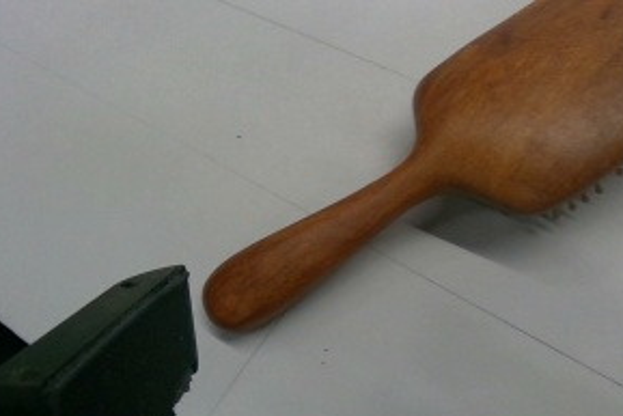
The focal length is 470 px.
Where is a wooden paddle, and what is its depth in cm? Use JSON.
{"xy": [585, 76], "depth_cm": 17.4}
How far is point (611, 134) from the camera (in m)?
0.168
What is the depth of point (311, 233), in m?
0.180
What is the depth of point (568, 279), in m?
0.191
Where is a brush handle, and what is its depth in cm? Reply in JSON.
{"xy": [266, 276], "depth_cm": 17.6}
